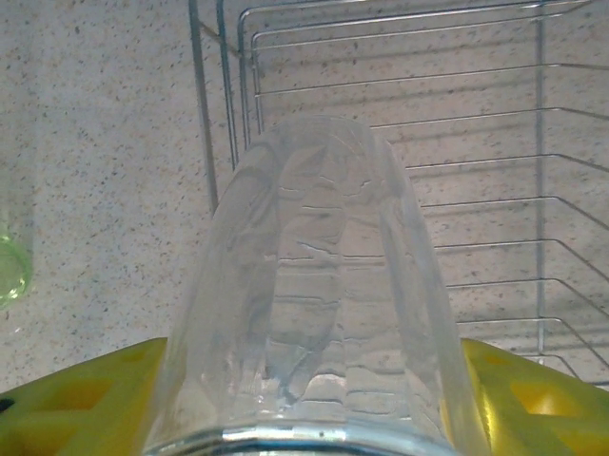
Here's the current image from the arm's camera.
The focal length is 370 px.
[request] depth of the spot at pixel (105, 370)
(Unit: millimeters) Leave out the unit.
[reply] 74
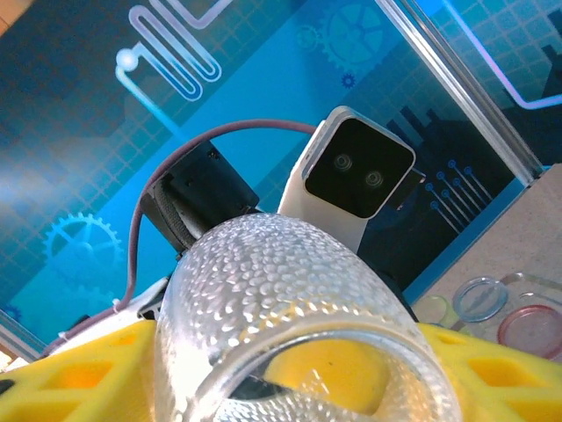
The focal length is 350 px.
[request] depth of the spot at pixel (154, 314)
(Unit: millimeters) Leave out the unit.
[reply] 271
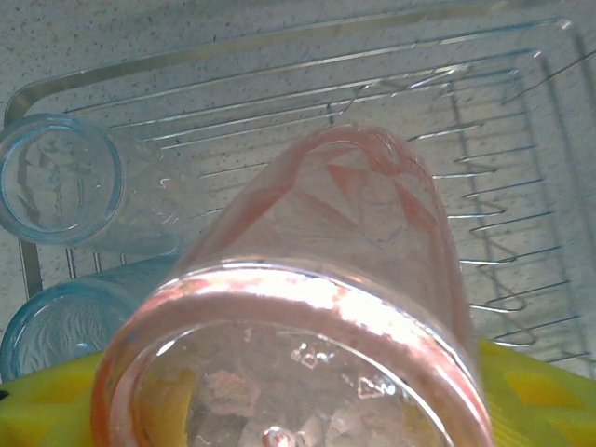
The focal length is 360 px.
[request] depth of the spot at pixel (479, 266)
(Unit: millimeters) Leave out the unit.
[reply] 328
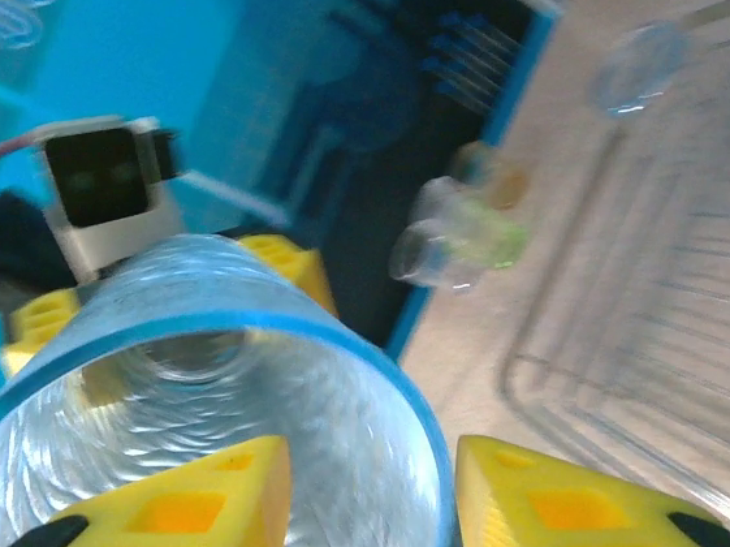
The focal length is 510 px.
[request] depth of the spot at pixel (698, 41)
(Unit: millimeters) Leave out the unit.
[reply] 490
